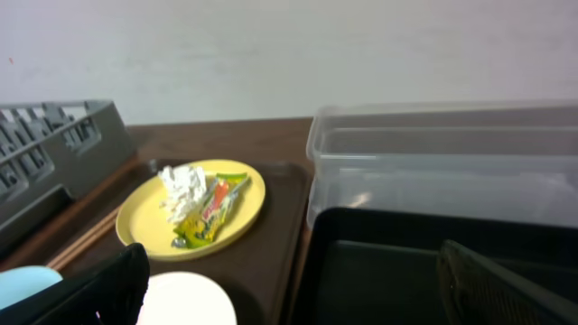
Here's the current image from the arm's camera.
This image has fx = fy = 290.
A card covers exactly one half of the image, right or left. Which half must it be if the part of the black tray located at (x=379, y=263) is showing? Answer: left
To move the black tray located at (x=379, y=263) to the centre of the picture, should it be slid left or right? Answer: left
